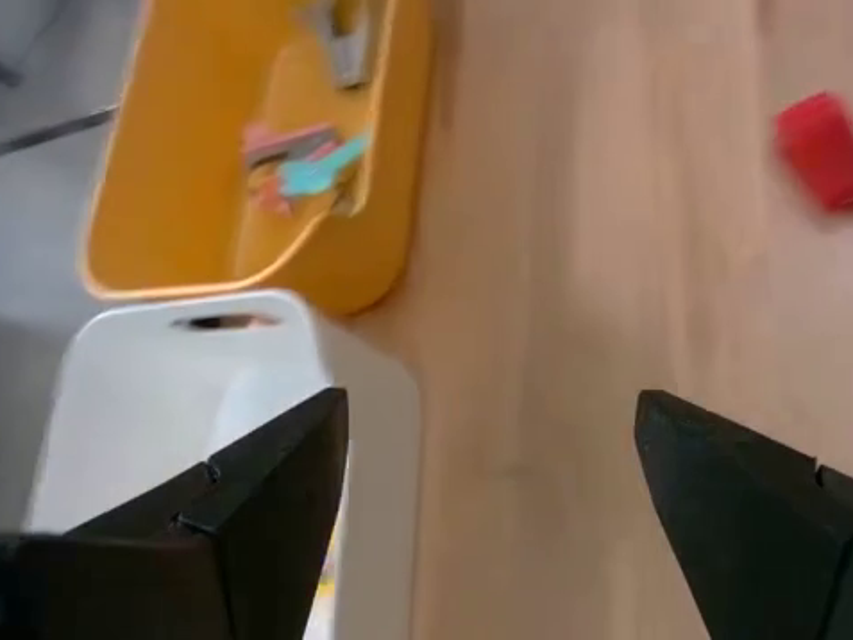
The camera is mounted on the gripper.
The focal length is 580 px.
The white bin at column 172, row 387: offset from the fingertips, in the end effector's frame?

5.8 in to the left, 2.7 in down, 6.1 in forward.

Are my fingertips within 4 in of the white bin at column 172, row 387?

Nope.

